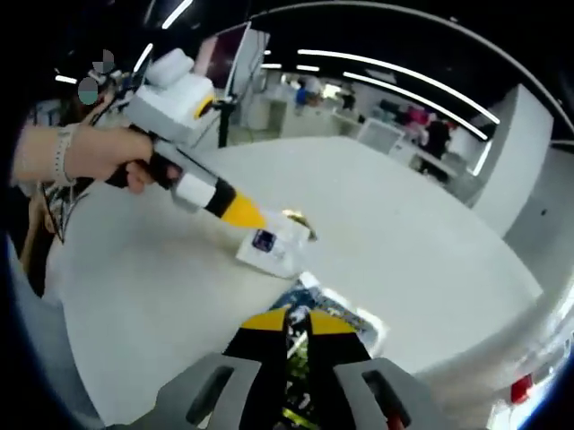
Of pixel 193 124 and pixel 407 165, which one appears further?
pixel 407 165

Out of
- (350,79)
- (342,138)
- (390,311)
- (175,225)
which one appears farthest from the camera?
(350,79)

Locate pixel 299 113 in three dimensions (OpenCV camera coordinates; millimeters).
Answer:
(12, -1648, 2512)

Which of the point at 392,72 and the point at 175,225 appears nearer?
the point at 175,225

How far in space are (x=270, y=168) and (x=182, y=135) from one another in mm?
273

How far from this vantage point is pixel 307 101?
2478 mm

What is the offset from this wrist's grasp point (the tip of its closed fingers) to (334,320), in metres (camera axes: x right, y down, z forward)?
(0.009, -0.003, -0.035)

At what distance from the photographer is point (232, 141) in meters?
2.62

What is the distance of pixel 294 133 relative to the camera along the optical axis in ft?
8.86

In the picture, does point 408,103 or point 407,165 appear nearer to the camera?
point 407,165

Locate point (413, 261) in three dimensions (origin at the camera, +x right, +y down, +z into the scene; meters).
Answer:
(0.190, 0.062, 0.268)

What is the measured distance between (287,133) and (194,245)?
2.96 metres

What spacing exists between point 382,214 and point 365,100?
13.006 ft

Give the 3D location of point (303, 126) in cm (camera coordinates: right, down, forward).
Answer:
(7.8, -143.5, 257.0)

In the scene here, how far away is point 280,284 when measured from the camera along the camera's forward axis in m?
0.19

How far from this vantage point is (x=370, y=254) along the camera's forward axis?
0.26 meters

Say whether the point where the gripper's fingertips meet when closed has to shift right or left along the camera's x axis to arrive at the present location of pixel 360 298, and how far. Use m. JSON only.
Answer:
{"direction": "right", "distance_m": 0.059}

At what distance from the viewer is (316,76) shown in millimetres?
3275

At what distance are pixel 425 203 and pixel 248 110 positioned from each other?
366.2cm

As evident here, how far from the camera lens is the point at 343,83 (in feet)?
10.42

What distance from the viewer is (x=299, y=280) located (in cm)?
20.0

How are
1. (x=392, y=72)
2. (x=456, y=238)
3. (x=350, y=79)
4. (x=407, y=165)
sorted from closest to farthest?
(x=456, y=238) → (x=407, y=165) → (x=392, y=72) → (x=350, y=79)

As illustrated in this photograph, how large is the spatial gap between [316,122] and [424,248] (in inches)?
102.68

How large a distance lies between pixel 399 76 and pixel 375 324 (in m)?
4.40

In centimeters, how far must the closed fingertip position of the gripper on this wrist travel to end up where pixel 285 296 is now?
6.1

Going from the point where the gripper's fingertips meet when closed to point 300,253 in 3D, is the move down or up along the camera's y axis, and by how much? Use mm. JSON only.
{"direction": "up", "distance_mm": 21}

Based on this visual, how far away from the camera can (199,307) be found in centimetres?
14.9
